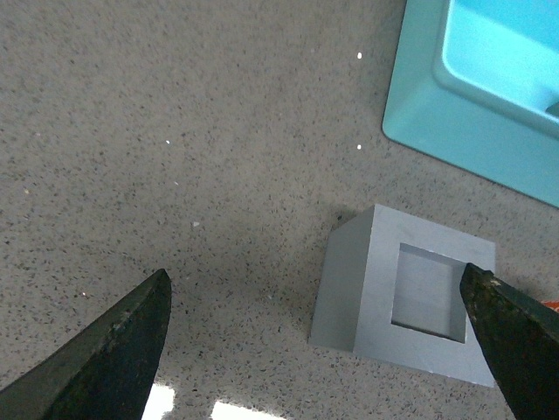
How far should I advance the hand so its fingertips are level with the square-recess cube?

The forward distance from the fingertips along the tool axis to the square-recess cube is 2.6 inches.

what in-plane offset gets the end effector aligned with the square-recess cube in the wrist cam view

Aligning the claw with the square-recess cube in the tool frame takes 2.1 inches to the right and 3.0 inches down.

